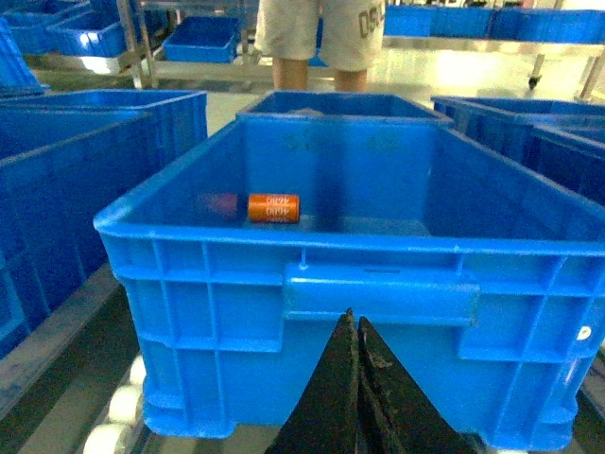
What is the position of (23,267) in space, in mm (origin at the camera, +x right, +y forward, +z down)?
(-251, 333, 28)

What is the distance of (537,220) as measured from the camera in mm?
301

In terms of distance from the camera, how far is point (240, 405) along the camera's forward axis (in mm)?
258

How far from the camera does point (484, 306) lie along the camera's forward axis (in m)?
0.22

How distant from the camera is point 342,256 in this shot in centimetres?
19.9

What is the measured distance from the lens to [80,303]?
372 millimetres

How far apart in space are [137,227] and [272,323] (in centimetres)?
9.2

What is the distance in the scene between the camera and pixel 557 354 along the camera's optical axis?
0.23m

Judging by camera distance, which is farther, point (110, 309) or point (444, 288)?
point (110, 309)

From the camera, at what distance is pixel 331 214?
0.62 metres

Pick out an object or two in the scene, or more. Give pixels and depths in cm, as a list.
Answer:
- orange cap (273, 209): 55.5 cm

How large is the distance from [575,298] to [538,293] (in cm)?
2.8

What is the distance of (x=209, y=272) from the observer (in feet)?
0.67

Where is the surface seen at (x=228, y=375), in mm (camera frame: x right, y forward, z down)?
(-52, 244, 90)

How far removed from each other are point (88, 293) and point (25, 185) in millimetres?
119

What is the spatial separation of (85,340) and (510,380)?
346 mm

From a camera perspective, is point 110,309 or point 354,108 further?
point 354,108

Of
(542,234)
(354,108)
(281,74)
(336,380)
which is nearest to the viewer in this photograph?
(336,380)
